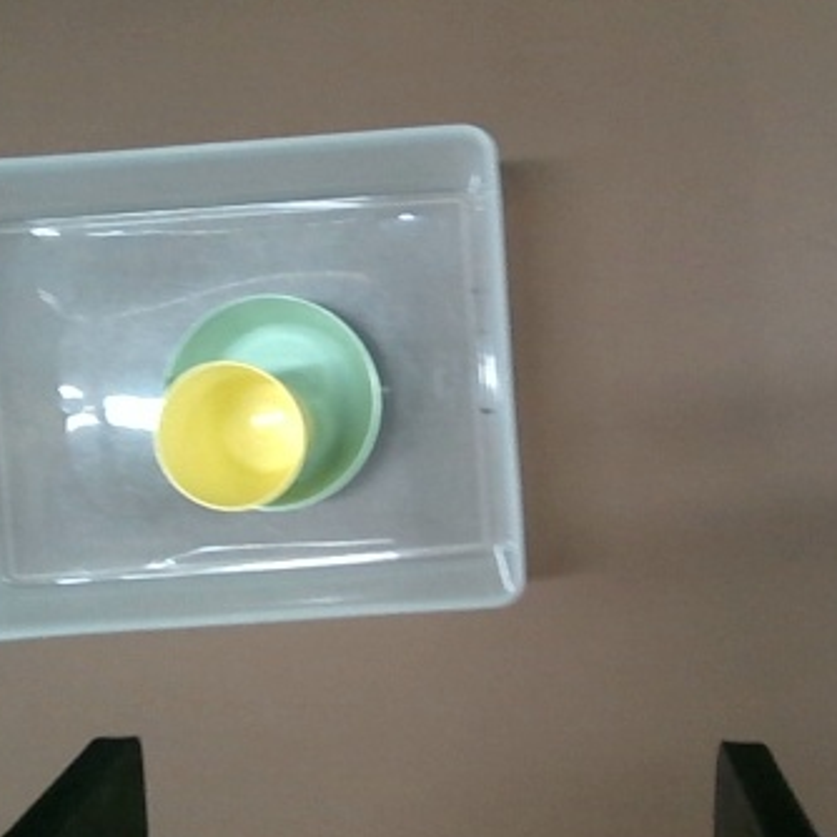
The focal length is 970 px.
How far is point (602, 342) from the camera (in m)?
0.58
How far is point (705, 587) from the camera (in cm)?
58.8
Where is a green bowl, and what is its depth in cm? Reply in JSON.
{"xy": [291, 337], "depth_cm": 57.8}
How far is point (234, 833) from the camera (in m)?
0.59
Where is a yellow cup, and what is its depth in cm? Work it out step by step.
Position in the image: (229, 437)
Opposite edges: (156, 436), (306, 436)
Apparent size = 306 - 156 = 150 px
True size ≈ 7.6 cm
Distance = focal length × true size / apparent size = 970 × 7.6 / 150 = 49.1 cm
